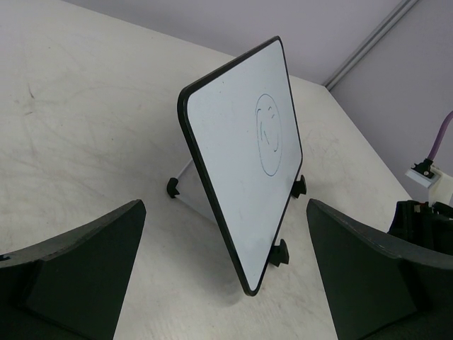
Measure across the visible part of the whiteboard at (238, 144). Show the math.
Physical size ~ 22.2 cm
Opposite edges: (231, 61), (252, 295)
Size in the image = sqrt((252 - 231)**2 + (295 - 61)**2) = 235 px
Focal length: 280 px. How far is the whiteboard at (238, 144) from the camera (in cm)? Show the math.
Distance from the camera = focal length * physical size / size in the image = 280 * 22.2 / 235 = 26.5 cm
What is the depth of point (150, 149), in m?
0.345
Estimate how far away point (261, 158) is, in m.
0.314
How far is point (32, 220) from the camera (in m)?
0.232
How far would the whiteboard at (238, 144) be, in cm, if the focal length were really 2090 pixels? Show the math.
Distance from the camera = focal length * physical size / size in the image = 2090 * 22.2 / 235 = 197.4 cm
